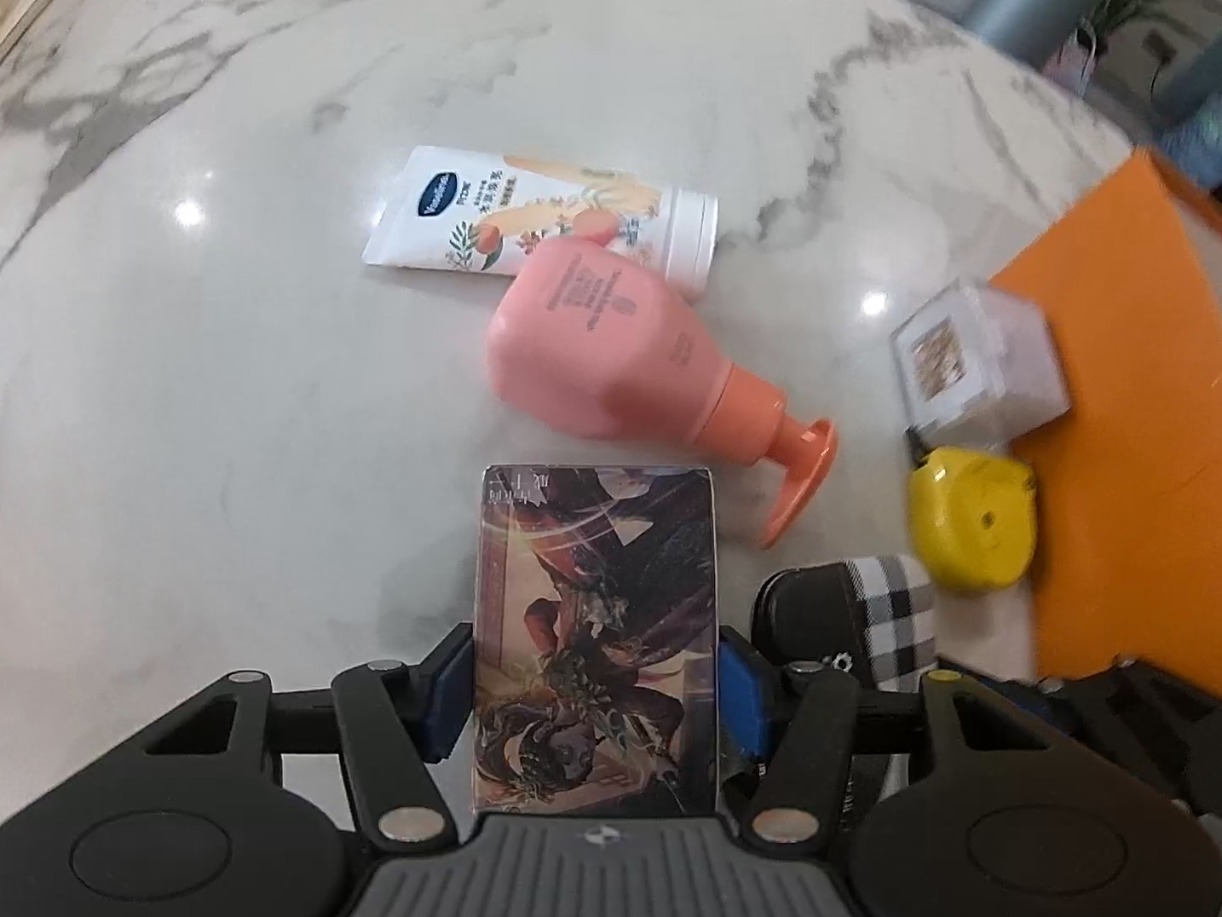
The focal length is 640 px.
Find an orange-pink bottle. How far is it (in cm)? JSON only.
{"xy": [590, 343], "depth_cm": 15.5}
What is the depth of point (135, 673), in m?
0.147
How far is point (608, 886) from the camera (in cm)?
5.3
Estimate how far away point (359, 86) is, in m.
0.218
